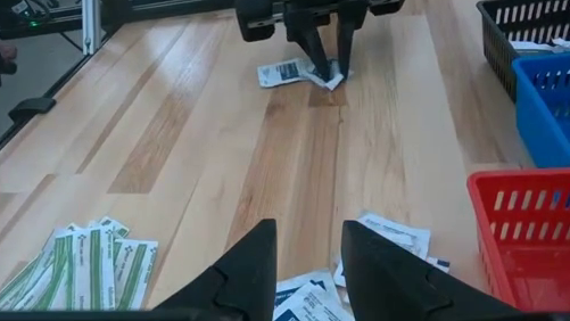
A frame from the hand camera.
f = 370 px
Operator: Does the red basket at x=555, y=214 lie on the left-hand or right-hand side of the gripper?
Robot: Right
Operator: How deep is the red basket relative to the fingertips, in the gripper's pointing direction, in millimeters?
Robot: 87 mm
